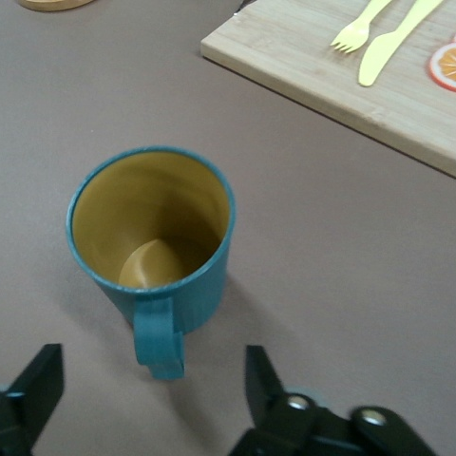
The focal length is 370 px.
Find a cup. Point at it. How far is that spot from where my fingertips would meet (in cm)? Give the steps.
Where the fingertips would meet: pixel (153, 371), depth ≈ 16.4 cm
Cup: pixel (154, 237), depth ≈ 27.1 cm
Forward = object depth − fingertip depth = 27.1 − 16.4 = 10.7 cm
Right of the fingertips ≈ -0.6 cm
Down from the fingertips ≈ -5.8 cm
Straight-line distance = √(forward² + right² + down²) = √(10.7² + (-0.6)² + (-5.8)²) = 12.2 cm
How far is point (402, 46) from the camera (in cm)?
34.2
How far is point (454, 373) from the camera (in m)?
0.217
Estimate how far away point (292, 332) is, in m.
0.237
